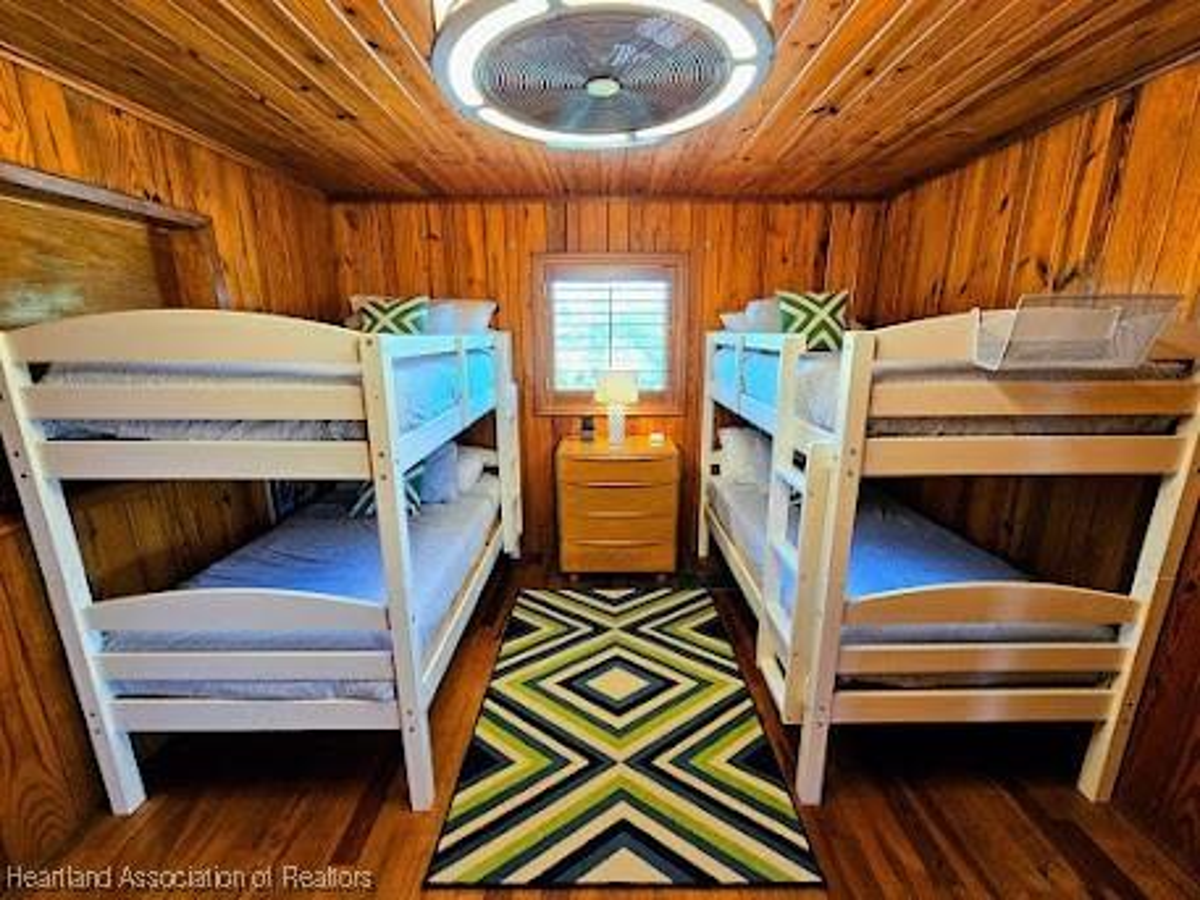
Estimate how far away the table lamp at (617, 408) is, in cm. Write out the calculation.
Opposite edges: (616, 370), (616, 445)
True size ≈ 38.8 cm
Apparent size = 445 − 370 = 75 px
Focal length ≈ 540 px
Distance = focal length × true size ÷ apparent size = 540 × 38.8 ÷ 75 = 279.4 cm
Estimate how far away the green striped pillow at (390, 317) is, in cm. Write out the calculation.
Opposite edges: (350, 316), (426, 315)
True size ≈ 36.4 cm
Apparent size = √((426 − 350)² + (316 − 315)²) = 76 px
Distance = focal length × true size ÷ apparent size = 540 × 36.4 ÷ 76 = 258.6 cm
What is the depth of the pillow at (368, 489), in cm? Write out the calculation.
Opposite edges: (350, 507), (429, 500)
True size ≈ 34.0 cm
Apparent size = √((429 − 350)² + (507 − 500)²) = 79 px
Distance = focal length × true size ÷ apparent size = 540 × 34.0 ÷ 79 = 232.4 cm
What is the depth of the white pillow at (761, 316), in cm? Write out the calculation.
Opposite edges: (745, 314), (780, 314)
True size ≈ 16.5 cm
Apparent size = 780 − 745 = 35 px
Distance = focal length × true size ÷ apparent size = 540 × 16.5 ÷ 35 = 254.6 cm
